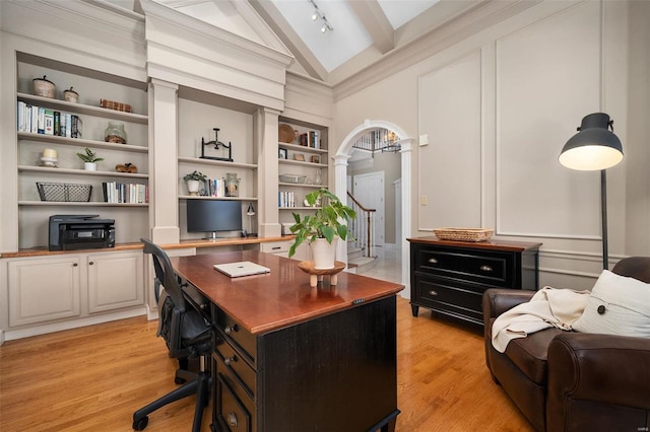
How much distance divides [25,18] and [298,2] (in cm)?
300

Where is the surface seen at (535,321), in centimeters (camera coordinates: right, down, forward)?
(118, 59, 152)

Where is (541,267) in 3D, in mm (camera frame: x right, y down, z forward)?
(2011, 476, 2531)

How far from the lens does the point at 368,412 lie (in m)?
1.20

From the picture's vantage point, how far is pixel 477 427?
1.44m

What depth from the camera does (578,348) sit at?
1.08 metres

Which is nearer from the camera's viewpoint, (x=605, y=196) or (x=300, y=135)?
(x=605, y=196)

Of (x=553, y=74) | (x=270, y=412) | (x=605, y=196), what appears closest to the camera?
(x=270, y=412)

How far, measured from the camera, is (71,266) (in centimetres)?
263

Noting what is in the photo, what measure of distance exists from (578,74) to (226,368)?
3354mm

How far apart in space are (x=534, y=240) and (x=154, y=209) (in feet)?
12.9

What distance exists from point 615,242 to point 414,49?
2.92m

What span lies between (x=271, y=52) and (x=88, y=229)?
308 centimetres

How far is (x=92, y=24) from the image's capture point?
2.84 metres

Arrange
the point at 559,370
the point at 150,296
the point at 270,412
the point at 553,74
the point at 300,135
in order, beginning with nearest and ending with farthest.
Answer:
the point at 270,412, the point at 559,370, the point at 553,74, the point at 150,296, the point at 300,135

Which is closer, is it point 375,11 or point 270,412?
point 270,412

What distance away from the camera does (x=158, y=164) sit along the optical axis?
3.09 m

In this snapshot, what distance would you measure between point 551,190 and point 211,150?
156 inches

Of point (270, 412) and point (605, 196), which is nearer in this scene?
point (270, 412)

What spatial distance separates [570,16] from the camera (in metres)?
2.34

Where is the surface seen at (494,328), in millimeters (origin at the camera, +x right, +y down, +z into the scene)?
(1017, 675, 1641)

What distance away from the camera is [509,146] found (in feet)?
8.88

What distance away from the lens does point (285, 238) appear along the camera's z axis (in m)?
3.94
